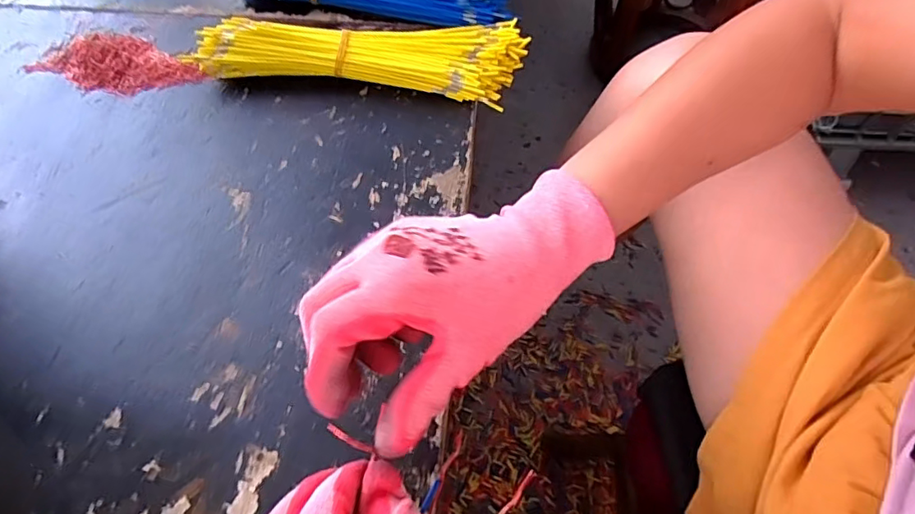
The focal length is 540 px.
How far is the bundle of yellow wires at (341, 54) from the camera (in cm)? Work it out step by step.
Endpoints: (198, 30), (521, 68)
Physical size ≈ 26.8 cm
Size in the image = √((521 − 198)² + (68 − 30)²) = 325 px
Depth = focal length × physical size / size in the image = 540 × 26.8 / 325 = 44.5 cm
